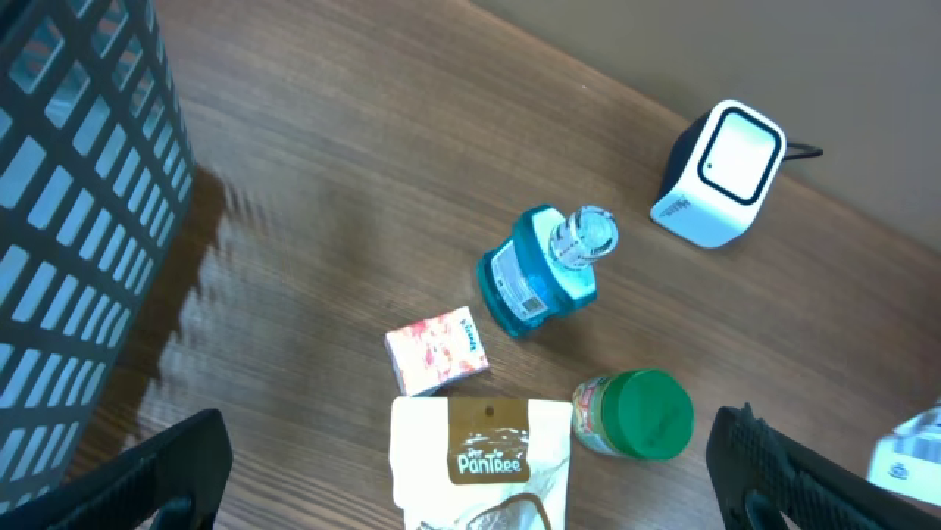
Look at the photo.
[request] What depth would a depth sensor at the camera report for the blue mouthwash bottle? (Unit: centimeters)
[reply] 32.6 centimetres
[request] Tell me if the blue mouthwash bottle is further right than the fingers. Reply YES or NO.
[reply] YES
